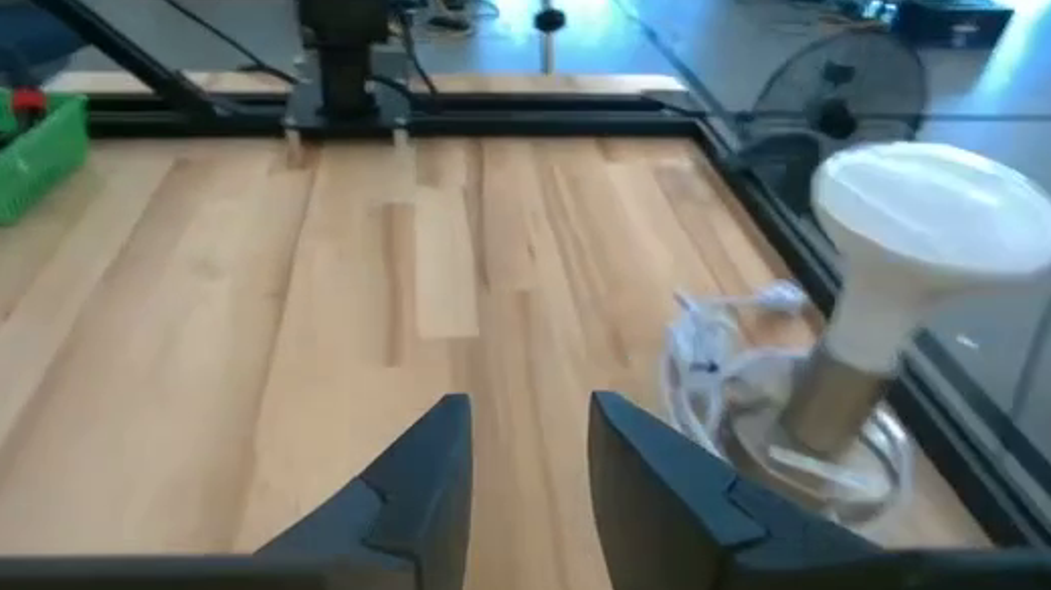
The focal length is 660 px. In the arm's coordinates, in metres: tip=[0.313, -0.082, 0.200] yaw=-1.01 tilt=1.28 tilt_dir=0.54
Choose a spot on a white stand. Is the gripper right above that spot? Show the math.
White stand: pixel (934, 243)
Where the gripper would land: below the image
Error right in the image ≈ 0.169 m
Error up in the image ≈ 0.137 m
Image right, in the arm's axes = (cos(yaw), sin(yaw)) = (cos(-1.01), sin(-1.01)) = (0.532, -0.847)
Image up, in the arm's axes = (-sin(yaw), cos(yaw)) = (0.847, 0.532)
Move = error right × image right + error up × image up = 0.169 × (0.532, -0.847) + 0.137 × (0.847, 0.532) = (0.206, -0.070) m
Target = tip + move = (0.313, -0.082) + (0.206, -0.070) = (0.519, -0.152) m
Distance to move = √(0.206² + (-0.070)²) = 0.218 m
Lined up (within 0.02 m)? 0.218 ≥ 0.02, so no
